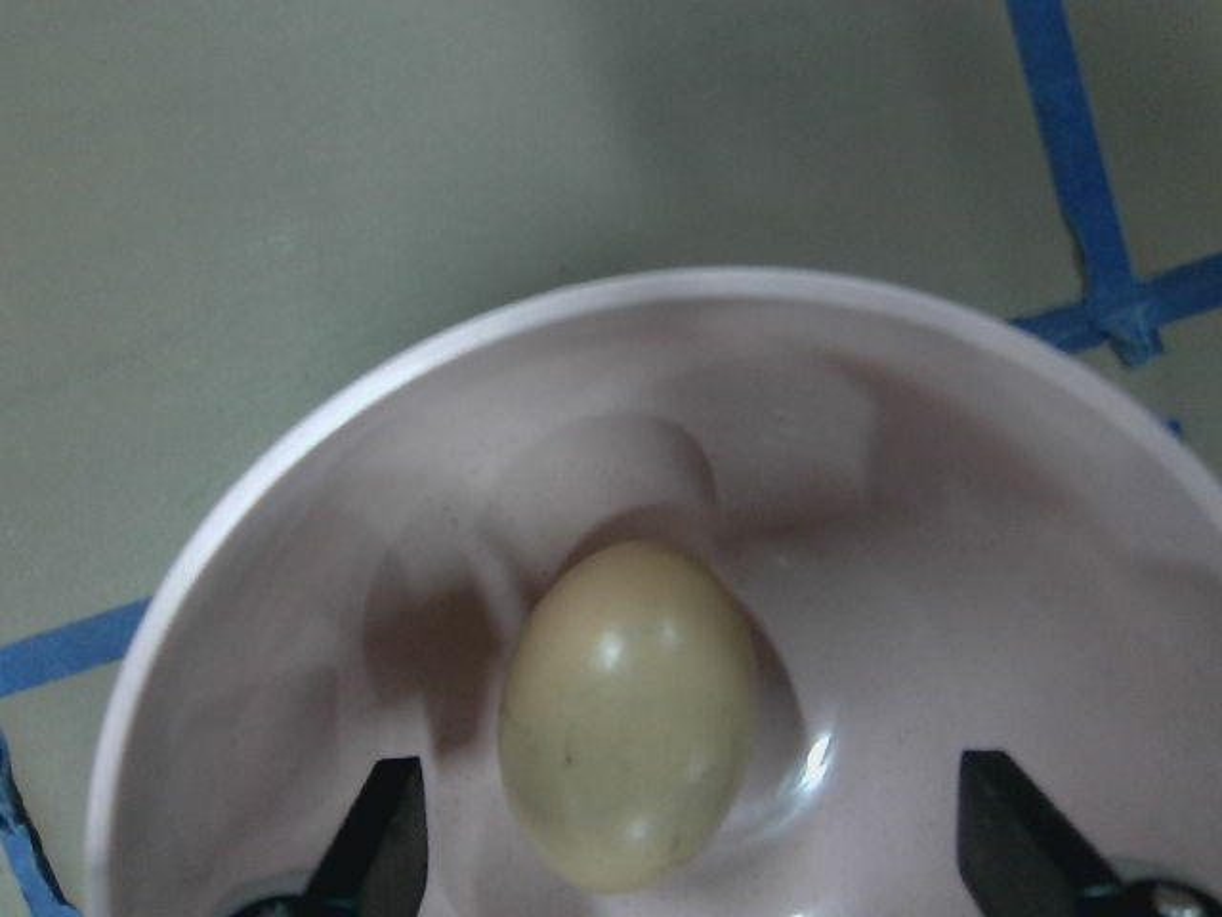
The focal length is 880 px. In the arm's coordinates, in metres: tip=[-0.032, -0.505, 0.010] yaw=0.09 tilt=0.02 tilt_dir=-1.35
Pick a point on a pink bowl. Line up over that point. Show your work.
Pink bowl: at (917, 478)
Spot straight below the gripper: (684, 778)
Error right in the image: about 0.043 m
Error up in the image: about 0.053 m
Image right, in the arm's axes = (cos(yaw), sin(yaw)) = (cos(0.09), sin(0.09)) = (0.996, 0.090)
Image up, in the arm's axes = (-sin(yaw), cos(yaw)) = (-0.090, 0.996)
Move = error right * image right + error up * image up = 0.043 * (0.996, 0.090) + 0.053 * (-0.090, 0.996) = (0.038, 0.057) m
Goal = tip + move = (-0.032, -0.505) + (0.038, 0.057) = (0.006, -0.448) m
Length of the move = sqrt(0.038^2 + 0.057^2) = 0.069 m
Already lined up (within 0.02 m)? 0.069 >= 0.02, so no
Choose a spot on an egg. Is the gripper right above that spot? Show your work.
Egg: at (627, 711)
Spot straight below the gripper: (684, 778)
Error right in the image: about -0.011 m
Error up in the image: about 0.021 m
Image right, in the arm's axes = (cos(yaw), sin(yaw)) = (cos(0.09), sin(0.09)) = (0.996, 0.090)
Image up, in the arm's axes = (-sin(yaw), cos(yaw)) = (-0.090, 0.996)
Move = error right * image right + error up * image up = -0.011 * (0.996, 0.090) + 0.021 * (-0.090, 0.996) = (-0.013, 0.020) m
Goal = tip + move = (-0.032, -0.505) + (-0.013, 0.020) = (-0.045, -0.485) m
Length of the move = sqrt((-0.013)^2 + 0.020^2) = 0.024 m
Lined up (within 0.02 m)? 0.024 >= 0.02, so no
